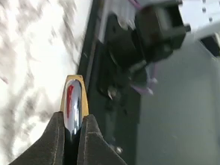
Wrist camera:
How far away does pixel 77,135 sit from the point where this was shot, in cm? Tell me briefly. Measured from the camera, pixel 77,135 is 11.4 cm away.
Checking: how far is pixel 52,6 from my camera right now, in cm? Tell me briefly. From the viewpoint of this photo, pixel 52,6 is 49.0 cm away.
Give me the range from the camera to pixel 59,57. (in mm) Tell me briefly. The z-distance from the camera to pixel 59,57 is 461 mm.
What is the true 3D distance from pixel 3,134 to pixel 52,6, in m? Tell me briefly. Pixel 3,134 and pixel 52,6 sit about 0.244 m from each other.
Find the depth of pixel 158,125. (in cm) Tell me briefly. The depth of pixel 158,125 is 60.3 cm.
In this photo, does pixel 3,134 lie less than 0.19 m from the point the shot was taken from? no
